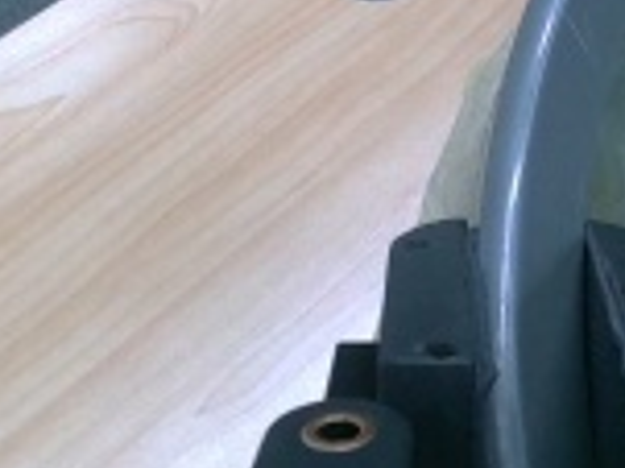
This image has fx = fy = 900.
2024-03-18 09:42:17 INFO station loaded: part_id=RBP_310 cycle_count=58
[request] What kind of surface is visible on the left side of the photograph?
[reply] The surface is light-coloured and has a wood-grain pattern.
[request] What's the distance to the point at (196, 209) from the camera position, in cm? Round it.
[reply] 44
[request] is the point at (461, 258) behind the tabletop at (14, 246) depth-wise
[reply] No
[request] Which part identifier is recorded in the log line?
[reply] The recorded part identifier is RBP_310.
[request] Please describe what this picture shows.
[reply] The picture shows a close view of dark mechanical parts and a curved, shiny grey object on the right, with a pale wood-grain surface beside them.
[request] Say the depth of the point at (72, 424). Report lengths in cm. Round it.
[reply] 40
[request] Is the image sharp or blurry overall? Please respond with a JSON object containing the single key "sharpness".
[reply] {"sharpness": "blurry"}
